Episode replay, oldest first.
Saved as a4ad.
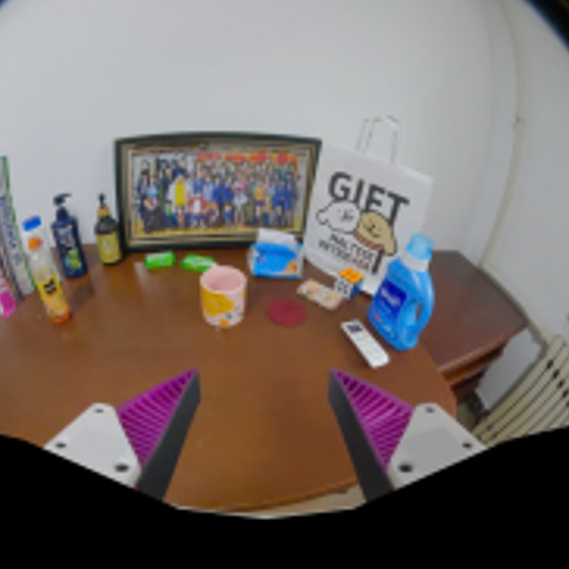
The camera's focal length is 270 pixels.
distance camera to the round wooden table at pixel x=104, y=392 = 14.9 in
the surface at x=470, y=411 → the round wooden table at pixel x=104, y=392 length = 76.2 in
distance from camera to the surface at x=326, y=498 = 38.5 in
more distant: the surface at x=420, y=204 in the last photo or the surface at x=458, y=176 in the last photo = the surface at x=458, y=176 in the last photo
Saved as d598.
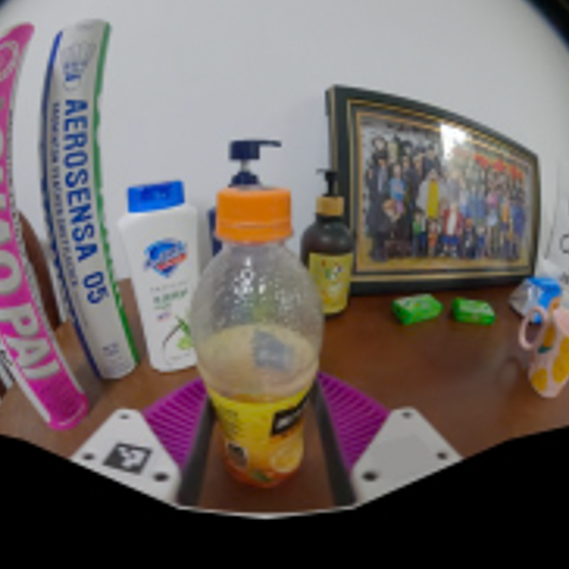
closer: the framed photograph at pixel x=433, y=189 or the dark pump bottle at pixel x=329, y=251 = the dark pump bottle
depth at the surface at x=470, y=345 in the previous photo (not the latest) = 30.4 in
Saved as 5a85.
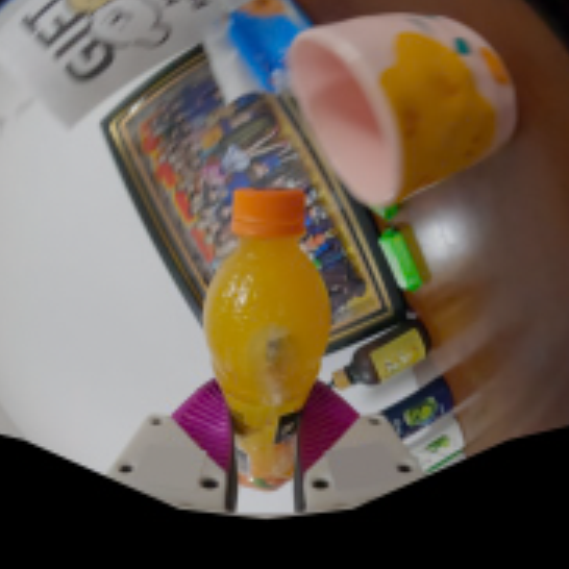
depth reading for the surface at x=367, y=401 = 23.8 in
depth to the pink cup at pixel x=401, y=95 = 2.6 in
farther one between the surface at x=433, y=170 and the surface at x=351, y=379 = the surface at x=351, y=379
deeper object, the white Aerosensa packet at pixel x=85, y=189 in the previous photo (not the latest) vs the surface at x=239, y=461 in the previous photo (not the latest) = the white Aerosensa packet at pixel x=85, y=189 in the previous photo (not the latest)
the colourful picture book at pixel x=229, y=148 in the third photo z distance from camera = 15.7 in
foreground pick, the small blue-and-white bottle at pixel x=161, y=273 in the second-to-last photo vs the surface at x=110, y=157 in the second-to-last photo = the small blue-and-white bottle at pixel x=161, y=273 in the second-to-last photo
